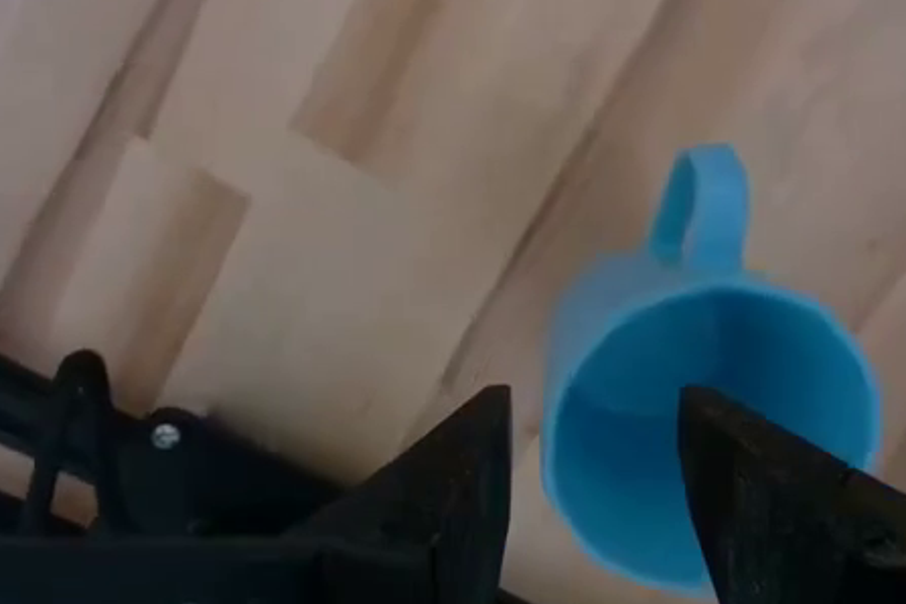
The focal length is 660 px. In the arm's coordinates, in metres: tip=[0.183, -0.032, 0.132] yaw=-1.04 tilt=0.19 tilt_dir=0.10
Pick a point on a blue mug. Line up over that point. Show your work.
Blue mug: pixel (671, 321)
Spot straight below the gripper: (565, 339)
Offset right in the image ≈ 0.048 m
Offset up in the image ≈ -0.012 m (measured parallel to the ground, though from here the point appears above the landing spot)
Image right, in the arm's axes = (cos(yaw), sin(yaw)) = (cos(-1.04), sin(-1.04)) = (0.506, -0.862)
Image up, in the arm's axes = (-sin(yaw), cos(yaw)) = (0.862, 0.506)
Move = offset right · image right + offset up · image up = 0.048 · (0.506, -0.862) + (-0.012) · (0.862, 0.506) = (0.014, -0.047) m
Goal = tip + move = (0.183, -0.032) + (0.014, -0.047) = (0.197, -0.079) m
Length of the move = √(0.014² + (-0.047)²) = 0.049 m
Already lined up (within 0.02 m)? 0.049 ≥ 0.02, so no
